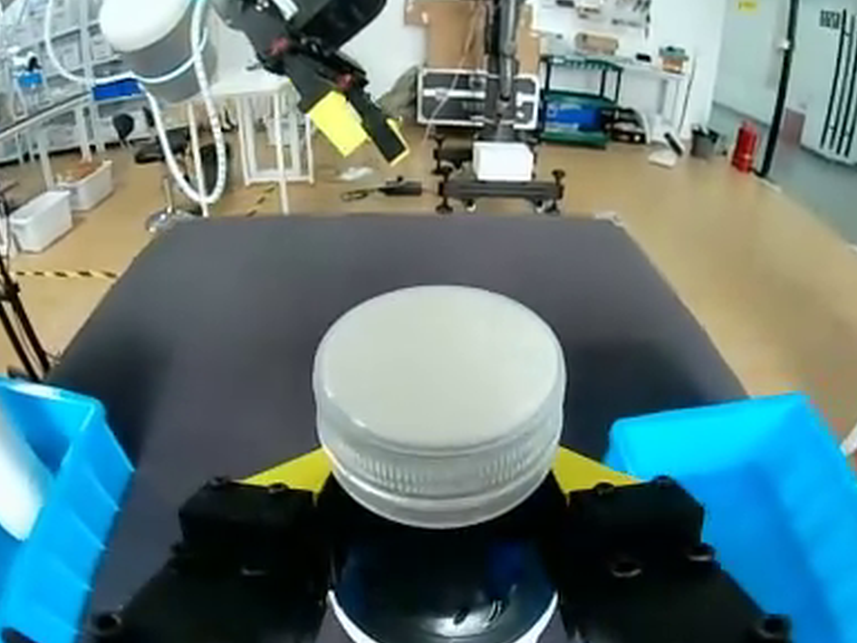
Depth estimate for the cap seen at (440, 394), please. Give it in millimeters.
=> Close to 74 mm.
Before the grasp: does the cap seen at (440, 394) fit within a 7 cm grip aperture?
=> yes
